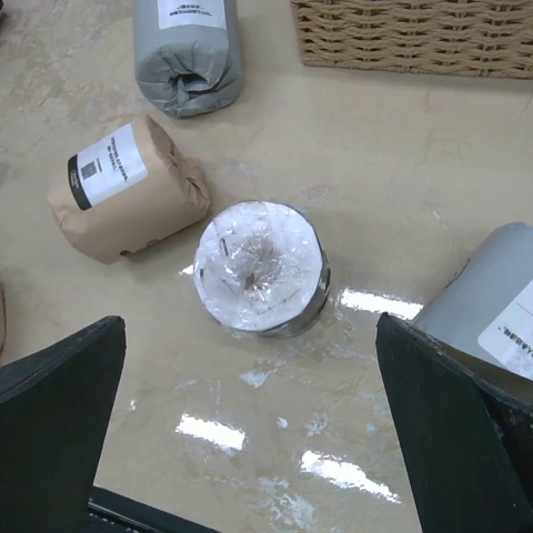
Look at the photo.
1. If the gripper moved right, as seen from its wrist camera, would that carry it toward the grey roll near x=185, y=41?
no
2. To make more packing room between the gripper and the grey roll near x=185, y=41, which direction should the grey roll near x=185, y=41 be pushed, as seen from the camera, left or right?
left
